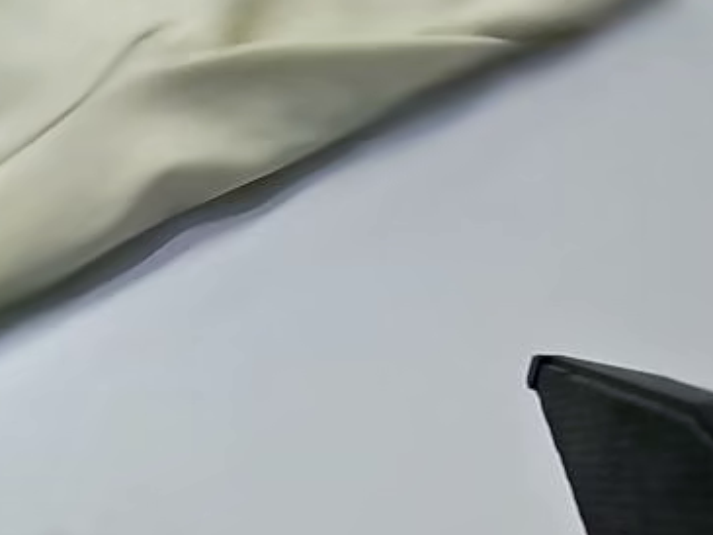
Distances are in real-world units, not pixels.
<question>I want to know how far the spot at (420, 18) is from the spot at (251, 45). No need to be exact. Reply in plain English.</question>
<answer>Around 7 centimeters.</answer>
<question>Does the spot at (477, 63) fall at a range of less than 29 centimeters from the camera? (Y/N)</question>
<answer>Y.</answer>
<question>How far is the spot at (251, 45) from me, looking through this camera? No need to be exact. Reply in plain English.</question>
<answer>The depth is 19 centimeters.</answer>
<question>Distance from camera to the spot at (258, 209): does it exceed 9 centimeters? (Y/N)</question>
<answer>Y.</answer>
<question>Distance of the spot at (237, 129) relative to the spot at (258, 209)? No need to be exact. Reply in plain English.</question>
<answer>The distance is about 3 centimeters.</answer>
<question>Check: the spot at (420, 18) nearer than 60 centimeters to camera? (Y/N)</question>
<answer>Y.</answer>
